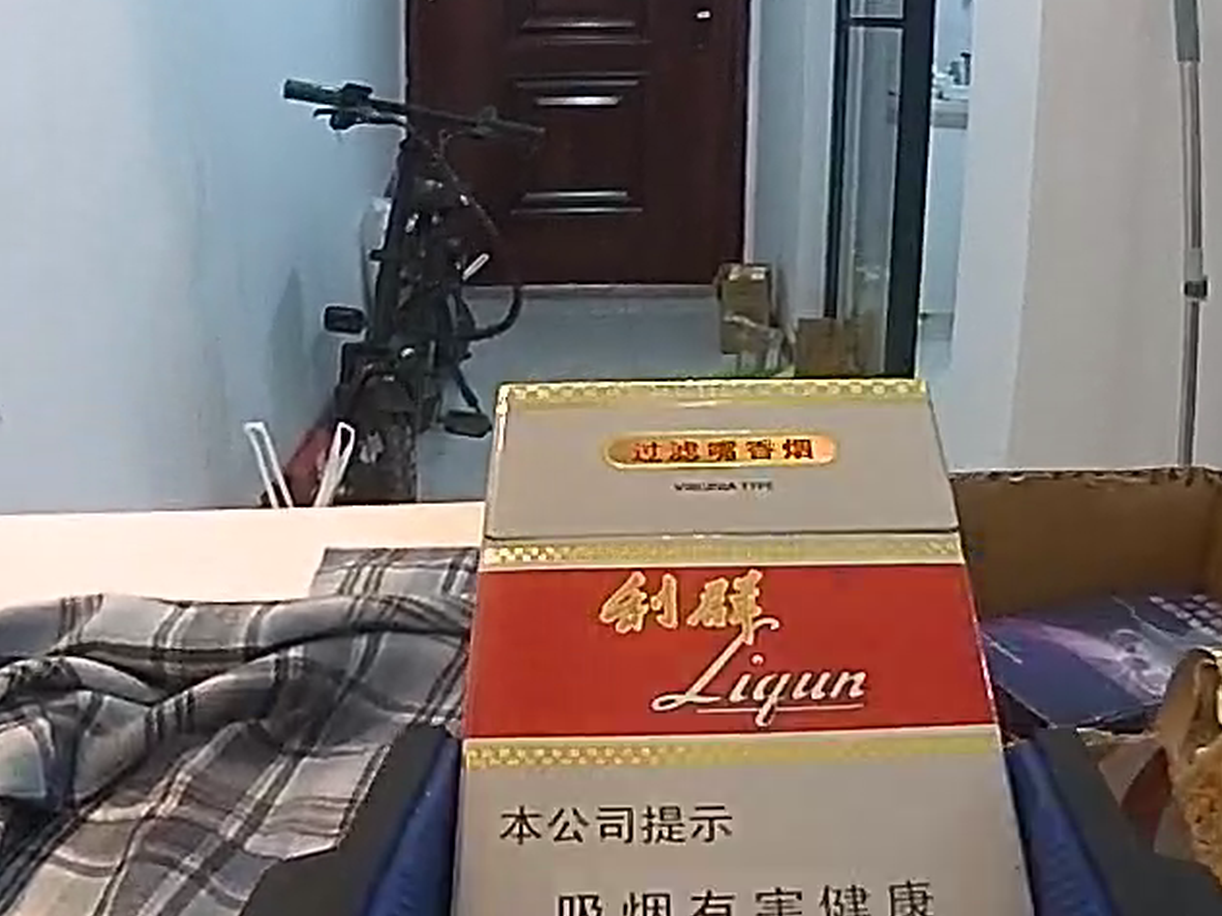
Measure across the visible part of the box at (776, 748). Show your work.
Real size ≈ 5.3 cm
Edges: (465, 758), (997, 742)
Size in pixels = √((997 − 465)² + (758 − 742)²) = 532 px
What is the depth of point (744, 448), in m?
0.14
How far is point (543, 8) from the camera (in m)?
3.87
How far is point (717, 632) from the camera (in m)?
0.12
